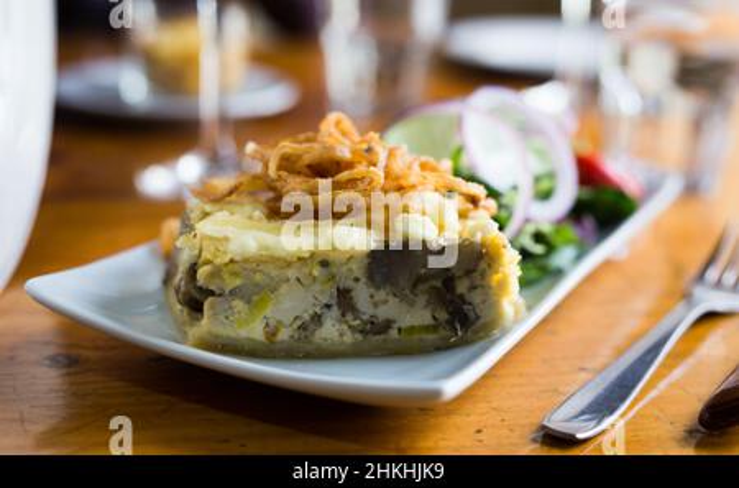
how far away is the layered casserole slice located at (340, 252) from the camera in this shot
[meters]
Around 0.560 m.
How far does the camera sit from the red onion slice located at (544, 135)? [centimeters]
Around 69.7 cm.
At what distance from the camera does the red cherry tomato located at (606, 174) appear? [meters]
Around 0.721 m.
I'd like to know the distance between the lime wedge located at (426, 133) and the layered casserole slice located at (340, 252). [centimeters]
Around 15.7 cm.
